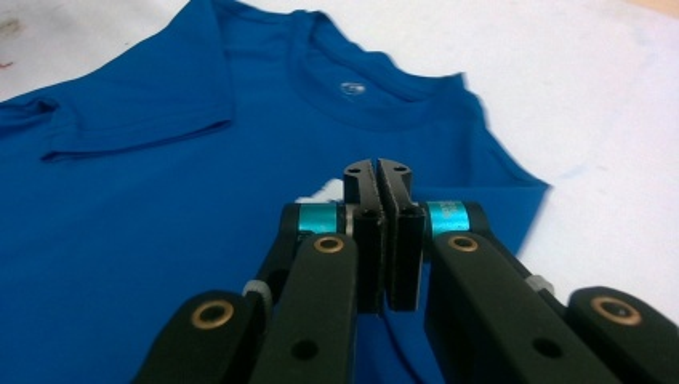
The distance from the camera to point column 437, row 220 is 9 cm.
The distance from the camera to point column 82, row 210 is 20 cm.
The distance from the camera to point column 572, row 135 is 21 cm.
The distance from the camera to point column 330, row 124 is 22 cm.
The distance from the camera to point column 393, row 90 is 23 cm.
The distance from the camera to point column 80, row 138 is 22 cm.
